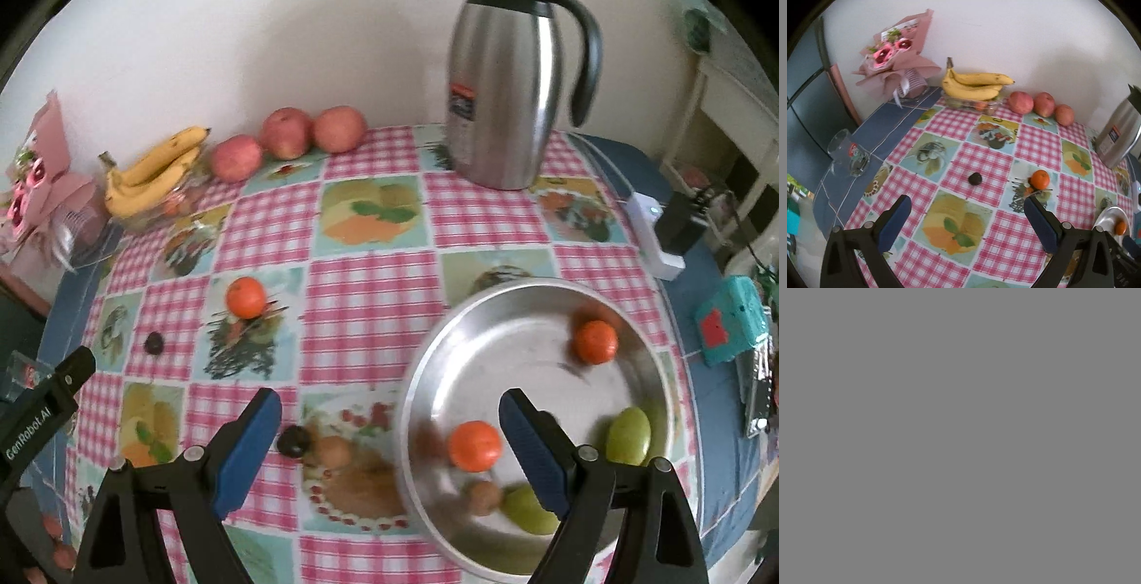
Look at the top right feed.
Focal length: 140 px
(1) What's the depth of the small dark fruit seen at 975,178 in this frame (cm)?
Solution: 25.7
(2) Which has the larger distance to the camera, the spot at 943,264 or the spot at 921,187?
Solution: spot at 921,187
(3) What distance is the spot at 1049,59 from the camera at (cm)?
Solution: 27.4
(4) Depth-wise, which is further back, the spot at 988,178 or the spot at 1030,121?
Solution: spot at 1030,121
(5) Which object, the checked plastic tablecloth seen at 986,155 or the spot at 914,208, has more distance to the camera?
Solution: checked plastic tablecloth seen at 986,155
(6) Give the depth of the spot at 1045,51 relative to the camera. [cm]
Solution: 25.9
